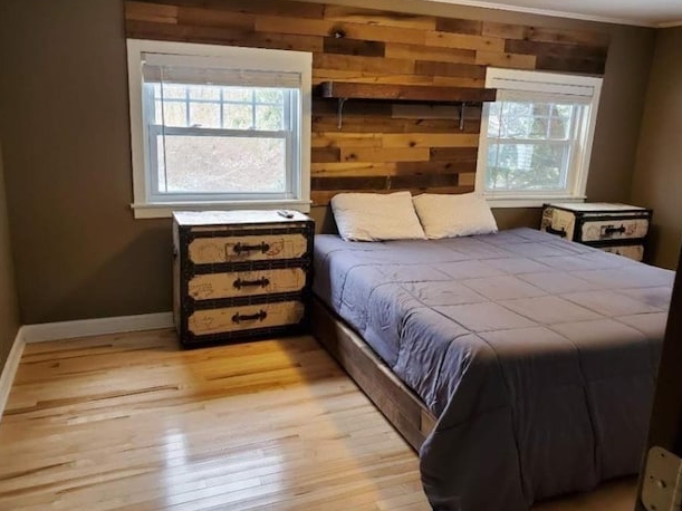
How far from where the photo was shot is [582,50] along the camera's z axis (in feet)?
14.2

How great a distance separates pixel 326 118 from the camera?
3.74m

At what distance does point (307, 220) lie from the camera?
11.2 ft

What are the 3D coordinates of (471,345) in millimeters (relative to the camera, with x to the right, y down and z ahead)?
(476, 328, 1969)

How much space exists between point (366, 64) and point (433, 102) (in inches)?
22.9

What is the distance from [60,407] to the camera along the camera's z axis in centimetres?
259

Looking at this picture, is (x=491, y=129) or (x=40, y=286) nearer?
(x=40, y=286)

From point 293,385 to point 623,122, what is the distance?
372 cm

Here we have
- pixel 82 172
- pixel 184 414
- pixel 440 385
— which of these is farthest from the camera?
pixel 82 172

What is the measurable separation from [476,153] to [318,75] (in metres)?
1.42

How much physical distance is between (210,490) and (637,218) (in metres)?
3.95

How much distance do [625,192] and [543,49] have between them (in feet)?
5.14

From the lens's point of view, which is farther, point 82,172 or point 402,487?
point 82,172

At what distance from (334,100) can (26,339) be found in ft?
8.23

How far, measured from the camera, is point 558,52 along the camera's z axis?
14.0 ft

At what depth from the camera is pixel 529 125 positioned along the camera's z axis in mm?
4458

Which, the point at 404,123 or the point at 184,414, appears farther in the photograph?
the point at 404,123

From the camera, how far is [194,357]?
319cm

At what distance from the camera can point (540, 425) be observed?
76.3 inches

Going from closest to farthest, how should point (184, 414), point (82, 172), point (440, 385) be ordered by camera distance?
1. point (440, 385)
2. point (184, 414)
3. point (82, 172)

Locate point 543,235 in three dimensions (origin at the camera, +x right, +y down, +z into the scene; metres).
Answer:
(1.52, -0.15, 4.07)

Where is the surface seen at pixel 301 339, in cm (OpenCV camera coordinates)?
(-25, 55, 349)

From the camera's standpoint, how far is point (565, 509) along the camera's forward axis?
6.27 feet
